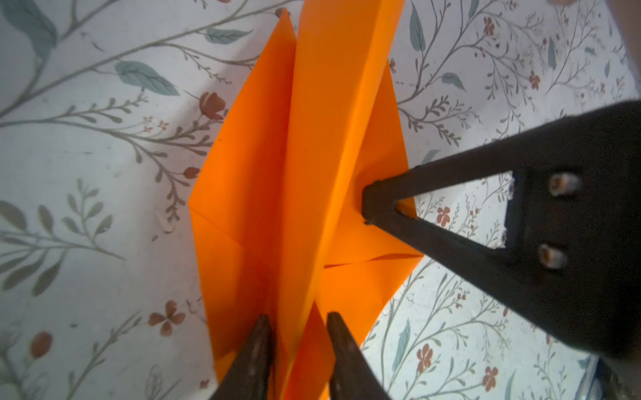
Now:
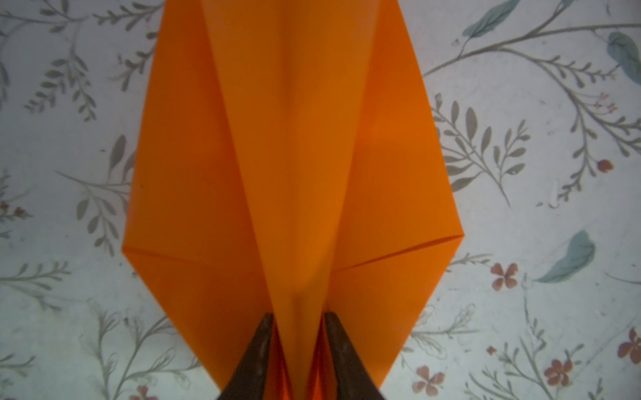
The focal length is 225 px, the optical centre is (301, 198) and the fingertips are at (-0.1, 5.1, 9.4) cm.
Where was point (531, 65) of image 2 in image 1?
[47, 125]
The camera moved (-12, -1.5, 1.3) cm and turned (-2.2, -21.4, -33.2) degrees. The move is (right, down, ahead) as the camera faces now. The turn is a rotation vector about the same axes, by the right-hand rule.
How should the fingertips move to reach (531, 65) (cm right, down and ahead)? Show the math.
Match in image 1: (47, 125)
Lens distortion: small
Without the rotation = (47, 125) rotated by (2.2, 21.4, 33.2) degrees = (240, 53)
Disparity in x = 240 − 531 = -291 px
Pixels from centre = 240 − 301 = -61 px
Depth = (focal length × move right − pixels from centre × move ahead) ÷ disparity = (225 × (-12) − (-61) × 1.3) ÷ (-291) = (-2700 − (-79.3)) ÷ (-291) = -2620.7 ÷ (-291) = 9.0 cm
Right of the camera ≈ 9.3 cm
Down from the camera ≈ -5.0 cm
Offset = (right, down, depth) − fingertips = (9.3, -5.0, 9.0) − (-0.1, 5.1, 9.4) = (9.4, -10.1, -0.4) cm
Would the fingertips close on that exact spot? no
